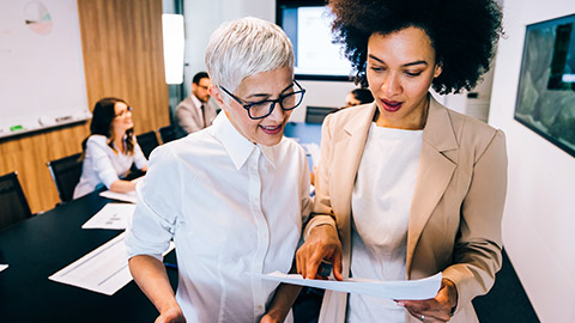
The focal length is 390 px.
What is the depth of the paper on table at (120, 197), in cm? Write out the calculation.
Opposite edges: (99, 195), (136, 197)
Actual size ≈ 24.8 cm
Size in the image = √((136 - 99)² + (197 - 195)²) = 37 px
Depth = focal length · actual size / size in the image = 390 · 24.8 / 37 = 261.4 cm
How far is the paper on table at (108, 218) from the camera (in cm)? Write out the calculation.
Opposite edges: (82, 225), (128, 226)
Actual size ≈ 25.8 cm
Size in the image = √((128 - 82)² + (226 - 225)²) = 46 px
Depth = focal length · actual size / size in the image = 390 · 25.8 / 46 = 218.7 cm
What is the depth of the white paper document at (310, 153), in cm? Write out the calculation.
Opposite edges: (305, 143), (315, 167)
Actual size ≈ 22.9 cm
Size in the image = √((315 - 305)² + (167 - 143)²) = 26 px
Depth = focal length · actual size / size in the image = 390 · 22.9 / 26 = 343.5 cm
